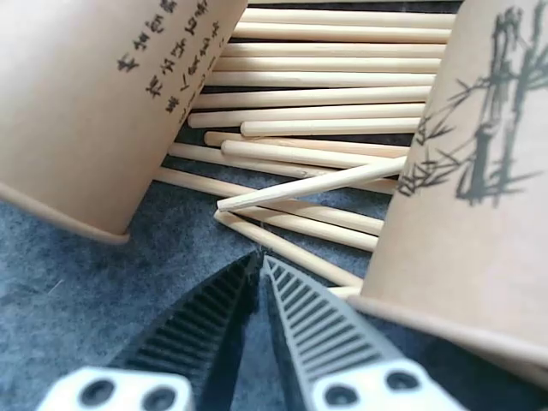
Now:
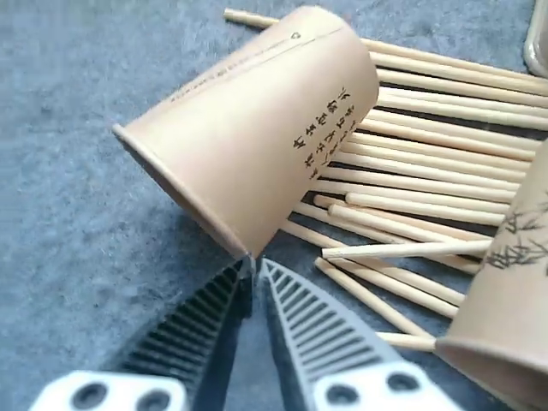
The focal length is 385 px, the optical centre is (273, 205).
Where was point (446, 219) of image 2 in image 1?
[365, 135]
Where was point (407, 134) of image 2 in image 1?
[306, 34]
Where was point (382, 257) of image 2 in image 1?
[297, 196]
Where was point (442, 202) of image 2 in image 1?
[356, 114]
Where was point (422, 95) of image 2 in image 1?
out of view
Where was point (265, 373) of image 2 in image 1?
hidden
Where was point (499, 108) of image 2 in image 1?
out of view
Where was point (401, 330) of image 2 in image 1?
[328, 277]
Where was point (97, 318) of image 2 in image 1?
out of view
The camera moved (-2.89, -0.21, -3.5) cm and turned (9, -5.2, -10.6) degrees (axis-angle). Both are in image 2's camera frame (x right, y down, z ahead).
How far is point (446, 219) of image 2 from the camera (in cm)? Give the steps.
Same point in image 1: (365, 135)
Lens distortion: small
With the camera's turn undone = (365, 135) rotated by (-9, 5.2, 10.6) degrees = (407, 216)
Disparity in x = 407 − 446 = -39 px
Pixels from centre = 407 − 273 = 134 px
Depth = (focal length × move right − pixels from centre × move ahead) ÷ disparity = (385 × (-2.89) − 134 × (-3.5)) ÷ (-39) = (-1112.65 − (-469)) ÷ (-39) = -643.65 ÷ (-39) = 16.5 cm
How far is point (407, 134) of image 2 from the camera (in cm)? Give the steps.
Same point in image 1: (306, 34)
Lens distortion: small
With the camera's turn undone = (306, 34) rotated by (-9, 5.2, 10.6) degrees = (363, 112)
Disparity in x = 363 − 407 = -44 px
Pixels from centre = 363 − 273 = 90 px
Depth = (focal length × move right − pixels from centre × move ahead) ÷ disparity = (385 × (-2.89) − 90 × (-3.5)) ÷ (-44) = (-1112.65 − (-315)) ÷ (-44) = -797.65 ÷ (-44) = 18.1 cm
